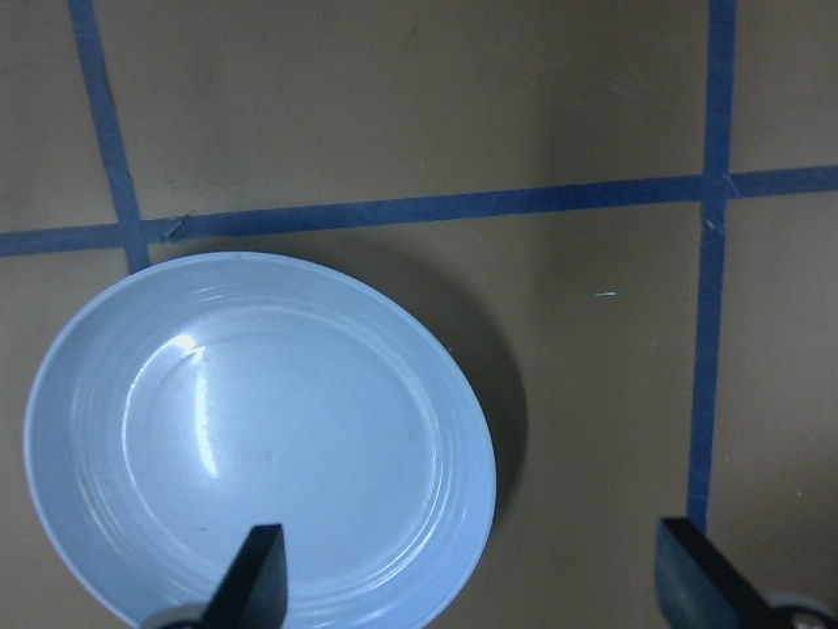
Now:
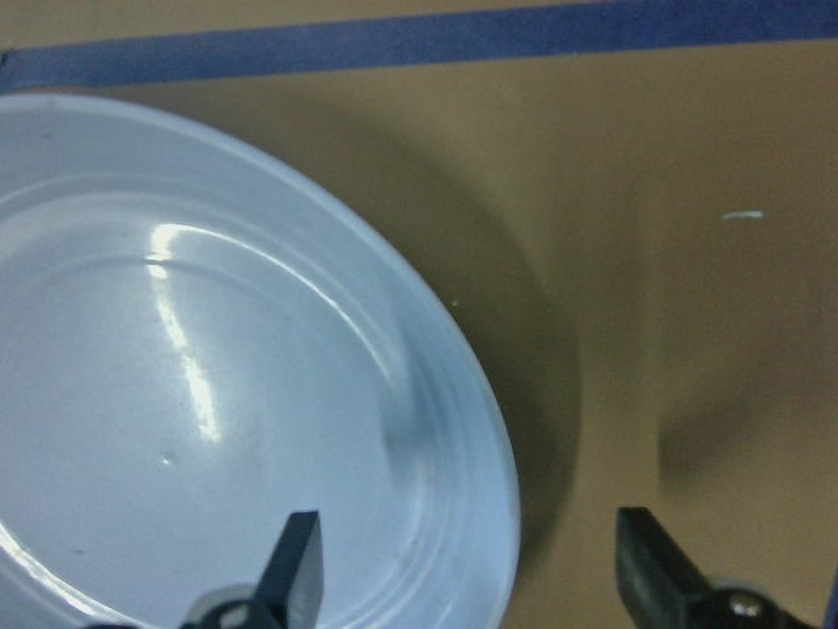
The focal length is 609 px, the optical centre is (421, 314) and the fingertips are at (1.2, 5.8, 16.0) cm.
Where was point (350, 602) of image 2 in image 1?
[388, 547]
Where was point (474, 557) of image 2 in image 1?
[468, 506]
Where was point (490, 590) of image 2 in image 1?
[478, 528]
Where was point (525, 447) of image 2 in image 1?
[497, 431]
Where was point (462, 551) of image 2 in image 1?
[460, 502]
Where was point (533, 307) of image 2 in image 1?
[496, 349]
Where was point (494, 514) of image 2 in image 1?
[479, 475]
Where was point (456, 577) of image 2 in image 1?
[457, 521]
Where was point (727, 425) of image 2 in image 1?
[610, 411]
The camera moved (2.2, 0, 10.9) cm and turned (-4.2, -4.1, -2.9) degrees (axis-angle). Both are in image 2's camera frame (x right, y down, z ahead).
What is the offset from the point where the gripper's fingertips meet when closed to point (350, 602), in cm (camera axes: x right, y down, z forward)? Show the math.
In image 1: (388, 547)
Lens distortion: small
Without the rotation = (388, 547) rotated by (4.2, 4.1, 2.9) degrees = (422, 496)
Shift in y = 496 - 602 = -106 px
Pixels from centre = 496 - 314 = 182 px
Depth = (focal length * move down - pixels from centre * move ahead) / shift = (609 * 0 - 182 * 10.9) / (-106) = (0 - 1983.8) / (-106) = -1983.8 / (-106) = 18.7 cm
Right of the camera = (x - centre x) * depth / focal length = (350 - 421) * 18.7 / 609 = -2.2 cm
Down from the camera = (y - centre y) * depth / focal length = (602 - 314) * 18.7 / 609 = 8.8 cm
From the fingertips = (right, down, depth) - fingertips = (-2.2, 8.8, 18.7) - (1.2, 5.8, 16.0) = (-3.4, 3.0, 2.7) cm
If I closed now, would that point be between the fingertips? no
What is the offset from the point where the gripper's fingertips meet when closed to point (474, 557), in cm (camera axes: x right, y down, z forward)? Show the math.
In image 1: (468, 506)
Lens distortion: small
Without the rotation = (468, 506) rotated by (4.2, 4.1, 2.9) degrees = (502, 462)
Shift in y = 462 - 557 = -95 px
Pixels from centre = 462 - 314 = 148 px
Depth = (focal length * move down - pixels from centre * move ahead) / shift = (609 * 0 - 148 * 10.9) / (-95) = (0 - 1613.2) / (-95) = -1613.2 / (-95) = 17.0 cm
Right of the camera = (x - centre x) * depth / focal length = (474 - 421) * 17.0 / 609 = 1.5 cm
Down from the camera = (y - centre y) * depth / focal length = (557 - 314) * 17.0 / 609 = 6.8 cm
From the fingertips = (right, down, depth) - fingertips = (1.5, 6.8, 17.0) - (1.2, 5.8, 16.0) = (0.3, 1.0, 1.0) cm
If I closed now, would that point be between the fingertips? maybe
